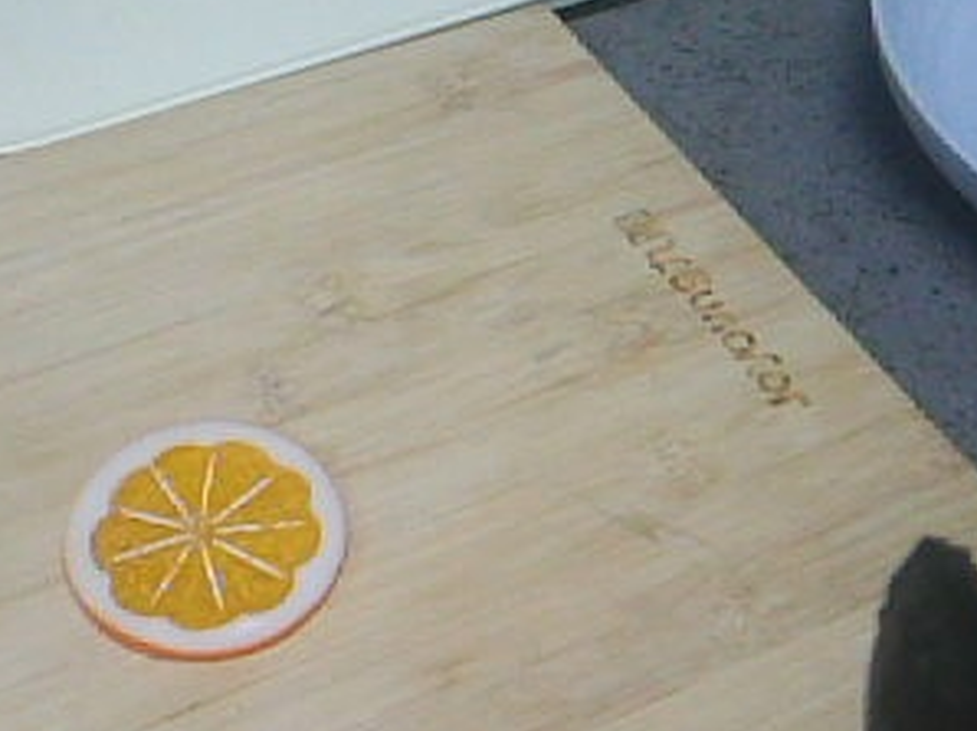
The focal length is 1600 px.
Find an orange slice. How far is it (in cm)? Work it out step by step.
Position in the image: (204, 549)
Edges: (67, 540), (345, 540)
Size in pixels = 345 - 67 = 278 px
Physical size ≈ 5.6 cm
Depth = focal length * physical size / size in pixels = 1600 * 5.6 / 278 = 32.2 cm
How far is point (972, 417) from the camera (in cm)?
37.2
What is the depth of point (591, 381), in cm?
36.2
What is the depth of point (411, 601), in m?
0.32
